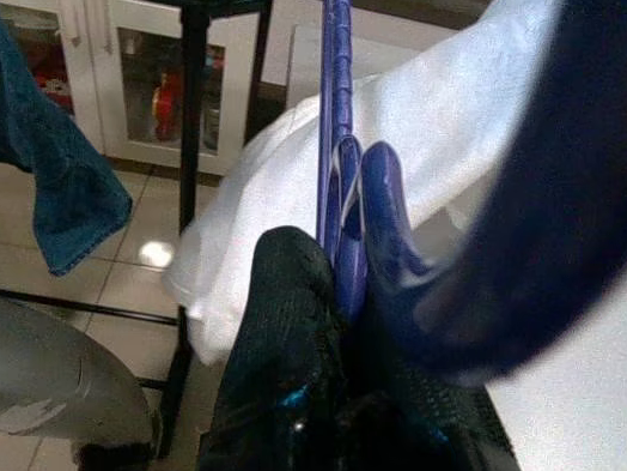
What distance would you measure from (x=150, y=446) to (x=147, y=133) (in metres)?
0.77

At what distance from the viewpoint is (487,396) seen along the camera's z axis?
0.07 meters

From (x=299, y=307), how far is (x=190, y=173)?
0.55 m

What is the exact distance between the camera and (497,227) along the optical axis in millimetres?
76

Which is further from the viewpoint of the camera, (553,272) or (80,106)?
(80,106)

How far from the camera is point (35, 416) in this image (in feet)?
1.31

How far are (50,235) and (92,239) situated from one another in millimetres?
42

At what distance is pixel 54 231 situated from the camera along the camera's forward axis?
512mm

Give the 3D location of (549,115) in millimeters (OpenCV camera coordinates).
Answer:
(32, -16, 66)

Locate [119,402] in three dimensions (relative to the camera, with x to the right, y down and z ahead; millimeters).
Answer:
(-193, 165, 478)

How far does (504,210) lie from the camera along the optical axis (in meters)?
0.08

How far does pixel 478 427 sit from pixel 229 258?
0.22 m

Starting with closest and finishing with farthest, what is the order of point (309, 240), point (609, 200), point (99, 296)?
point (609, 200)
point (309, 240)
point (99, 296)

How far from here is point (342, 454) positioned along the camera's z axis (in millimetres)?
64

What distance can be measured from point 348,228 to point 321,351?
0.03 metres

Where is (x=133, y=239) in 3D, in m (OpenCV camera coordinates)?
(-0.409, 0.009, 1.083)

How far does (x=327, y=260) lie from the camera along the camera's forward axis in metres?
0.09

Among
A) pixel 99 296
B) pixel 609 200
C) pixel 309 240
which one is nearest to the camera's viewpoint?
pixel 609 200

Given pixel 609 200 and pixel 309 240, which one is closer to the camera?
pixel 609 200

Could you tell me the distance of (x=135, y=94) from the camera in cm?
104.5

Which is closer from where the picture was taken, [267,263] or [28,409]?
[267,263]

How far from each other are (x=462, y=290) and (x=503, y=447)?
2.2 cm

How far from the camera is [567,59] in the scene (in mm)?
62
